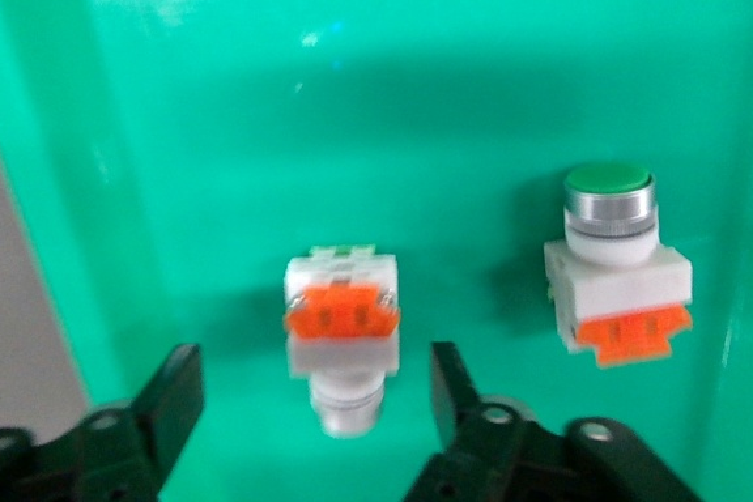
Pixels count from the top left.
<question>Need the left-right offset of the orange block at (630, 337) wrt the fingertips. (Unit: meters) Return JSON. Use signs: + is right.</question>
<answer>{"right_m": 0.103}</answer>
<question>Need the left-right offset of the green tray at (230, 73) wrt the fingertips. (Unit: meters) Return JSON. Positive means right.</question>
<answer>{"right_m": -0.028}</answer>
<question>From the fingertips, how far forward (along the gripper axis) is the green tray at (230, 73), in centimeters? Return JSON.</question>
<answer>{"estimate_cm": 0.9}</answer>
